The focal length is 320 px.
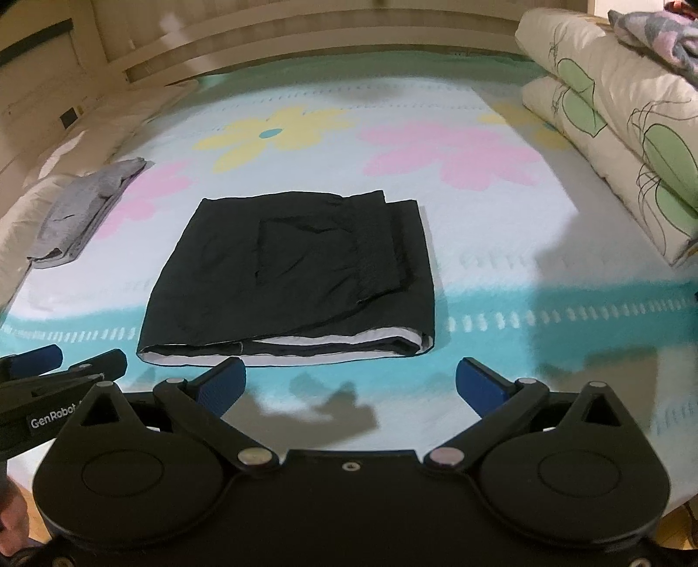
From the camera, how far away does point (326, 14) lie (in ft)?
2.662

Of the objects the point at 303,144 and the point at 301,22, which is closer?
the point at 303,144

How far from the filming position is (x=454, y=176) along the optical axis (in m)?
0.449

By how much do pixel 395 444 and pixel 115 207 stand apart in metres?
0.660

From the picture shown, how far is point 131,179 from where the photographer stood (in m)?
0.573

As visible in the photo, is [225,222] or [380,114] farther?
[380,114]

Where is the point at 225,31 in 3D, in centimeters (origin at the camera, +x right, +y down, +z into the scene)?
(-46.5, -92.1, 81.1)

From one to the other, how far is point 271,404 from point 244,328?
0.076 metres

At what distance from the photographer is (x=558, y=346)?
0.272m

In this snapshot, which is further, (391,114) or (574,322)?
(391,114)

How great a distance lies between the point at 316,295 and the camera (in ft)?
1.025

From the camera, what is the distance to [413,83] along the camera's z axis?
713 millimetres

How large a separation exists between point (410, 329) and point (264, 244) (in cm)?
19.2

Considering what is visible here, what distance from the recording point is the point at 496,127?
547 mm

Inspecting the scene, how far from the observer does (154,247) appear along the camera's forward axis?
0.418 metres

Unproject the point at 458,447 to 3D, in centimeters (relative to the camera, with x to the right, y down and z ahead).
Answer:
(2.2, 3.3, 6.1)

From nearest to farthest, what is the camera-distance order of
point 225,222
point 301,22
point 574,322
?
point 574,322 < point 225,222 < point 301,22

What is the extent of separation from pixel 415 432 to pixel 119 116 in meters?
1.176

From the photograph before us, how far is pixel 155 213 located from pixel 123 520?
565 mm

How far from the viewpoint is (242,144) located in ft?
1.918

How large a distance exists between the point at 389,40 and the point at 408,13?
0.128 m

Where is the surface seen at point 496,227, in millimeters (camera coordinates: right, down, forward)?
(176, -81, 378)

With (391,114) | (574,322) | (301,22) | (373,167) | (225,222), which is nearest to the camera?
(574,322)
